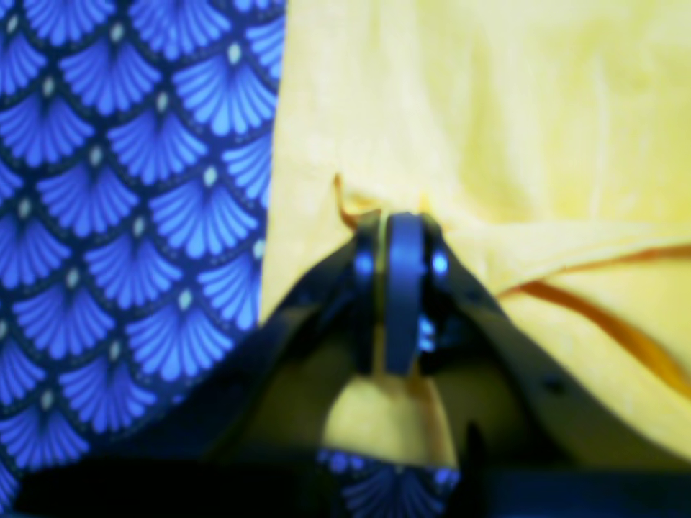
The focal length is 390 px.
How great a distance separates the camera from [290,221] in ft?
0.415

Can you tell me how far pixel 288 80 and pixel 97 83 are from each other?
61 millimetres

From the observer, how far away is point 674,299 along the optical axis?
11.1 centimetres

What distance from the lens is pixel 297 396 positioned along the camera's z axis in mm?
75

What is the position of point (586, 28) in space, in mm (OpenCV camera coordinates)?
(77, -74, 117)

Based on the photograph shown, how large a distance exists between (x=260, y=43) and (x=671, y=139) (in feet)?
0.441

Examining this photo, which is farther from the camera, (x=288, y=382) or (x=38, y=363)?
(x=38, y=363)

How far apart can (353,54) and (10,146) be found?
11.4 centimetres

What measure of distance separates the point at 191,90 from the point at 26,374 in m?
0.106

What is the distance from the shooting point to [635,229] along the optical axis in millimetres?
112

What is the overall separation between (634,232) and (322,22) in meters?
0.117

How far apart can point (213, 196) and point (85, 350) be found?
0.065 metres

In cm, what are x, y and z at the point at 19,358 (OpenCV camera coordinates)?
(-10.5, 3.2, 13.7)

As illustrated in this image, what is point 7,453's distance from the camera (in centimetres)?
13.7

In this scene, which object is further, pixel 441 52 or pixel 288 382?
pixel 441 52

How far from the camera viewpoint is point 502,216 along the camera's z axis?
11.9cm

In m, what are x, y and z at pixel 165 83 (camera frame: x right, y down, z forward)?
(-0.057, -0.056, 0.131)

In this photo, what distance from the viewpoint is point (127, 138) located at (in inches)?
5.23

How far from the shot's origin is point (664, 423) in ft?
0.361

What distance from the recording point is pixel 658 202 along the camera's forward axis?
11.3 centimetres
